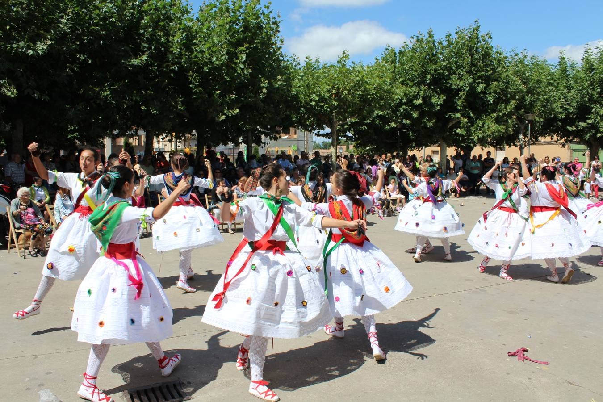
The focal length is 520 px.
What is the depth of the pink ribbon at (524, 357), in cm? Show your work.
Opposite edges: (507, 352), (548, 364)
Physical size ≈ 40.4 cm
Size in pixels = √((548 - 507)² + (364 - 352)²) = 43 px
Distance = focal length · physical size / size in pixels = 520 · 40.4 / 43 = 488.6 cm
